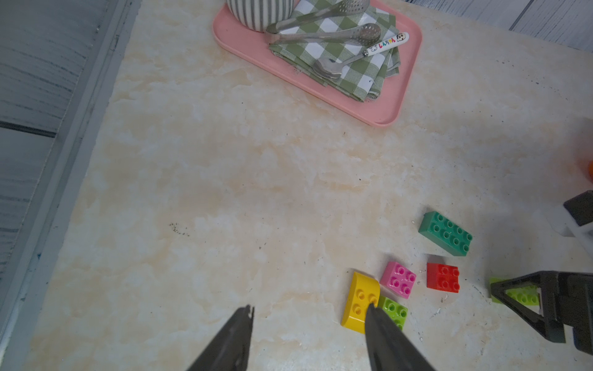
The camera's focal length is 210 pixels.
The approach depth from the fingertips to the pink brick located at column 398, row 280 is about 12.3 cm.
The approach depth from the fingertips to the yellow brick located at column 365, row 290 is about 11.4 cm.
The approach depth from the fingertips to the pink tray located at column 244, row 41 is about 30.6 cm.
The approach depth from the fingertips to the dark green brick located at column 439, row 229 is about 16.5 cm.
